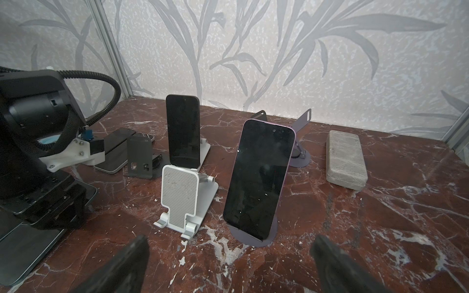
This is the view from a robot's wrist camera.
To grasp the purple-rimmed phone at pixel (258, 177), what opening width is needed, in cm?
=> 6.9 cm
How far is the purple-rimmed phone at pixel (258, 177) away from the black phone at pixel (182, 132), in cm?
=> 19.9 cm
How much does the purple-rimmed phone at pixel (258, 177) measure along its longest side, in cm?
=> 18.1 cm
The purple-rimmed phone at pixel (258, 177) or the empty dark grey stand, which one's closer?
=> the purple-rimmed phone
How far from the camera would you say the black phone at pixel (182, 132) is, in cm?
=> 34.9 cm
